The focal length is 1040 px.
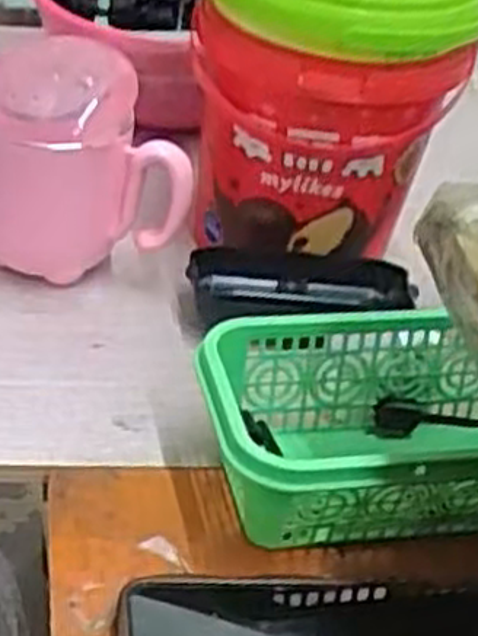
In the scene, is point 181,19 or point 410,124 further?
point 181,19

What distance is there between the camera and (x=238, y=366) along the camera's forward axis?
437 mm

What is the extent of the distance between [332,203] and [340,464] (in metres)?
0.193

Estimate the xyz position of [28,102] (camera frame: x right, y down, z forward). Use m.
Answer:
(-0.100, -0.101, 0.504)

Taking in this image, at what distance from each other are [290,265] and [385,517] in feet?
0.595

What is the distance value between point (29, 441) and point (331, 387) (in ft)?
0.436

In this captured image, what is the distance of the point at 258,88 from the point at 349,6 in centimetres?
5.5

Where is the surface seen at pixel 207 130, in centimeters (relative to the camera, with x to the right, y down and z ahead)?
(-1.7, -9.2, 54.1)

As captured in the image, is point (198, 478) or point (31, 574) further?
point (31, 574)

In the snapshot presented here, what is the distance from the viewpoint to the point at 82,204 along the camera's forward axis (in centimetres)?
51.9

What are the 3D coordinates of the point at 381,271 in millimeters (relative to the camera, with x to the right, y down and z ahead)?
(71, -22, 552)

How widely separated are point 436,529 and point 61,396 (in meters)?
0.175

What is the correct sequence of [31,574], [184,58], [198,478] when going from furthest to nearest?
[31,574] > [184,58] > [198,478]

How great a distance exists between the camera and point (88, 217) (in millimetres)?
526

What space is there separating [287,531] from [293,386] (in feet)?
0.251

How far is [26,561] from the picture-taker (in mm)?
1346

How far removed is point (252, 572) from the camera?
0.387 metres

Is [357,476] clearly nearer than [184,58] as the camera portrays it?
Yes

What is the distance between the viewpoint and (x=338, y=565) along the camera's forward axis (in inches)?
16.12

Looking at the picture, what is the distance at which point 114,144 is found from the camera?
49.1 centimetres

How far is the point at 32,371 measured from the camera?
48.4cm

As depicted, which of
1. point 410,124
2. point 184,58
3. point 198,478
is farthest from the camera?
point 184,58

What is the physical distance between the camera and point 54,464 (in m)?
0.434
